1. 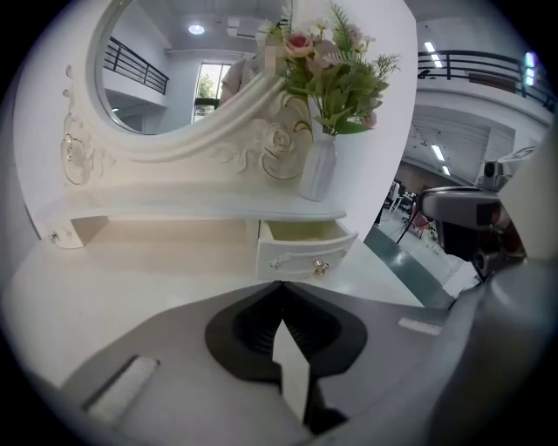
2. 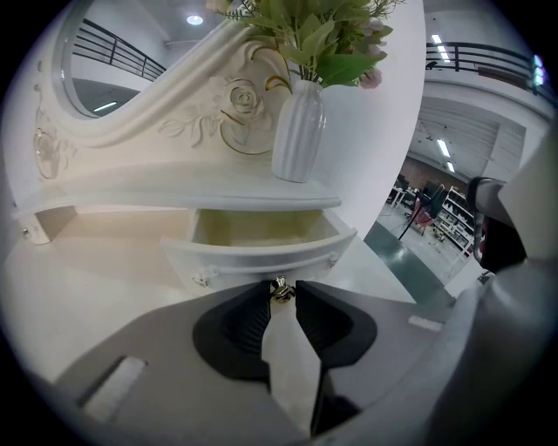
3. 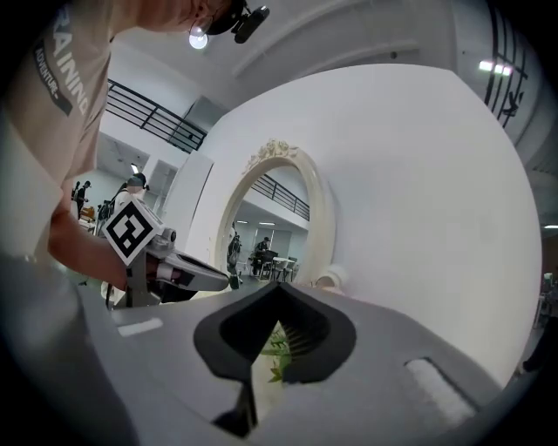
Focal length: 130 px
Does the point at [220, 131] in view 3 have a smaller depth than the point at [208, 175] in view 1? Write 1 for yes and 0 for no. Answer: 0
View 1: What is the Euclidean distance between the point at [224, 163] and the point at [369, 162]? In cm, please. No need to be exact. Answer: 48
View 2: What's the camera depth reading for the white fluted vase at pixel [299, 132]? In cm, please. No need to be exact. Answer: 13
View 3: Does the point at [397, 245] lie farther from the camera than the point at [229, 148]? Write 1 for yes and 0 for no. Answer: 0
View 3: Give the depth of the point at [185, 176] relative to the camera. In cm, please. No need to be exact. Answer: 103
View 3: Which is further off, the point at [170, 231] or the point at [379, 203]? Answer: point at [379, 203]
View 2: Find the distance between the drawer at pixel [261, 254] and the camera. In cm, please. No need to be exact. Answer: 9
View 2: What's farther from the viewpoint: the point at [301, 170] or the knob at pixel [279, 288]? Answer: point at [301, 170]
